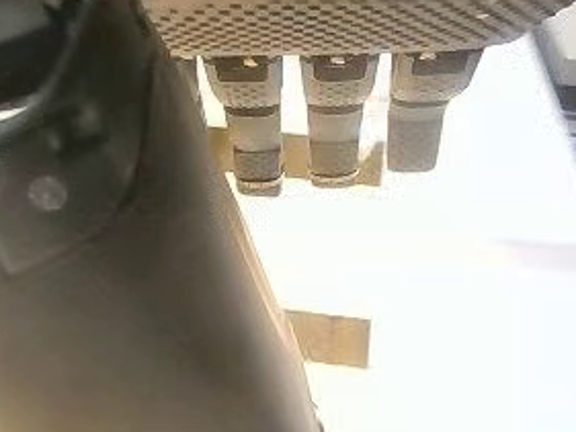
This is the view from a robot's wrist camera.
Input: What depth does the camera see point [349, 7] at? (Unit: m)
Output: It's 0.068 metres away.
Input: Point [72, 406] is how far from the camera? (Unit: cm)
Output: Close to 5.8 centimetres.
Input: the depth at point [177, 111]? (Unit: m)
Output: Its depth is about 0.061 metres.
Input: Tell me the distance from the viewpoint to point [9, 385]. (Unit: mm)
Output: Roughly 57 millimetres.
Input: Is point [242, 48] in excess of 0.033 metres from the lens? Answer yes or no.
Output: Yes
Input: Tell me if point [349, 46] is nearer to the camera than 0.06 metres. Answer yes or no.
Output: No
